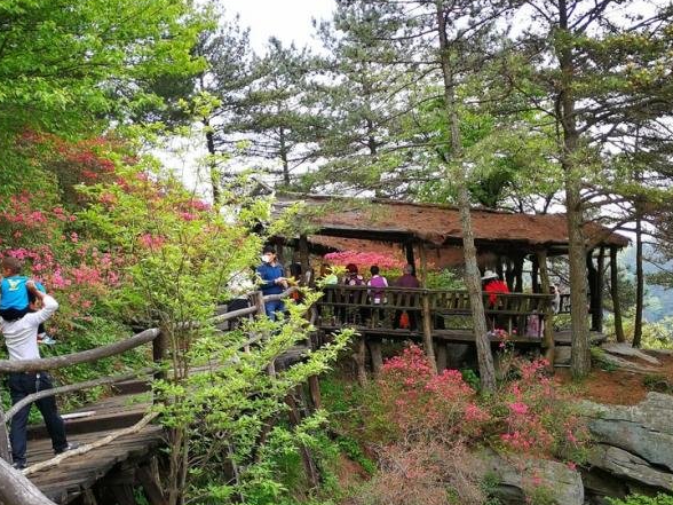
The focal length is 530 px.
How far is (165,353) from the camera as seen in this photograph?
505 cm

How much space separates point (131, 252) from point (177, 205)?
62cm

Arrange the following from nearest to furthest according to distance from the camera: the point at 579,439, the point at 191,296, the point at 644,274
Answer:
the point at 191,296, the point at 579,439, the point at 644,274

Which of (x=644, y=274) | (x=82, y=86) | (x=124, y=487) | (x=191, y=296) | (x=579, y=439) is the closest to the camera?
(x=191, y=296)

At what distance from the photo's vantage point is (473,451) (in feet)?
34.0

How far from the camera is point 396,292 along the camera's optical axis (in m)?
13.0

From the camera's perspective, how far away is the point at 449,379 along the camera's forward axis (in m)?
11.1

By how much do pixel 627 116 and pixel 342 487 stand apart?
1025cm

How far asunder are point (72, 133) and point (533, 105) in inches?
469

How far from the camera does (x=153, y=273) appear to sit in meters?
4.74

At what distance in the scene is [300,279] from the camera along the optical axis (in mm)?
12389

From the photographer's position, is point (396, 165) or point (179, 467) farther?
point (396, 165)

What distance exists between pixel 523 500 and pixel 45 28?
10.8 m

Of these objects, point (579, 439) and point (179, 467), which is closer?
point (179, 467)

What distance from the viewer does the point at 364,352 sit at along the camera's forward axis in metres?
13.1

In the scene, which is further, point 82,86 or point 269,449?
point 82,86

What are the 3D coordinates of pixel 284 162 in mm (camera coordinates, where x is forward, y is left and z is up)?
(23107, 2256, 3871)

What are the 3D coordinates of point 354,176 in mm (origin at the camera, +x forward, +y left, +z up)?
(12283, -410, 1719)

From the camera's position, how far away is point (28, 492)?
1996mm

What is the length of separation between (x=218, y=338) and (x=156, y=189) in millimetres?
1560

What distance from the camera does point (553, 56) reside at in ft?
40.9

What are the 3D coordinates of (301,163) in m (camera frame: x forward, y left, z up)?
(22.66, 1.48, 3.75)

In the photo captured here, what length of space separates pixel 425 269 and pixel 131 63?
7.69 m
